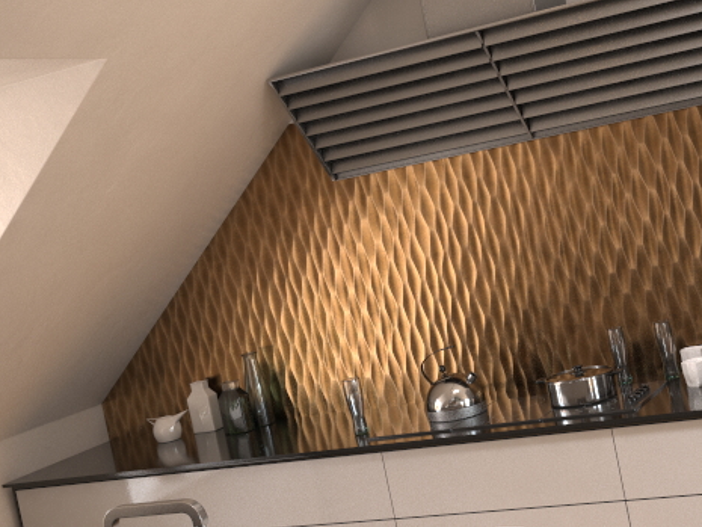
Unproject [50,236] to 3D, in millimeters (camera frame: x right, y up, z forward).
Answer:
(-907, 83, 4124)

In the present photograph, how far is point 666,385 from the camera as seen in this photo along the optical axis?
162 inches

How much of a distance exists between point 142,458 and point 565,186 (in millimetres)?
1789

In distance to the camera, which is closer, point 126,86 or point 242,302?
point 126,86

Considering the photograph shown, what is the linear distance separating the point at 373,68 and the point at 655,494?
1.60 metres

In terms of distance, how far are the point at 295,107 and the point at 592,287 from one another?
116cm

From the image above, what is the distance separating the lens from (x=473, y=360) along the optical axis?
4.65 m

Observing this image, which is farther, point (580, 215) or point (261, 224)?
point (261, 224)

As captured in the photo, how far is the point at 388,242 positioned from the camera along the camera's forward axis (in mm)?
4739

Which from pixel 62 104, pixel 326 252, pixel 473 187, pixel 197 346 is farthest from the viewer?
pixel 197 346

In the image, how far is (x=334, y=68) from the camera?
14.4ft

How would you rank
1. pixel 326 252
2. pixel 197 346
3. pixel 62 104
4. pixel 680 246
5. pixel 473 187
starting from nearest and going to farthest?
pixel 62 104 < pixel 680 246 < pixel 473 187 < pixel 326 252 < pixel 197 346

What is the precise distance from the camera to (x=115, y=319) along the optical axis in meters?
4.95

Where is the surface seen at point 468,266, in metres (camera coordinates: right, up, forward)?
(0.41, -0.01, 4.61)

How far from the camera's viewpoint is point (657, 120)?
13.8 feet

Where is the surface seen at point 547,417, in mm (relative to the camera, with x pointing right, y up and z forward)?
(586, -459, 3970)

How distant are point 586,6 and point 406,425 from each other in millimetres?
1447

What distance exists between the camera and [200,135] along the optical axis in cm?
439

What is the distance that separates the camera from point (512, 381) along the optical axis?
15.1ft

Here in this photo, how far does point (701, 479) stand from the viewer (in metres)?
3.70

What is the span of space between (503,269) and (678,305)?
2.01ft

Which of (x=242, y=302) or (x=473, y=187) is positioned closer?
(x=473, y=187)

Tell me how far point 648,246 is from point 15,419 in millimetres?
2339
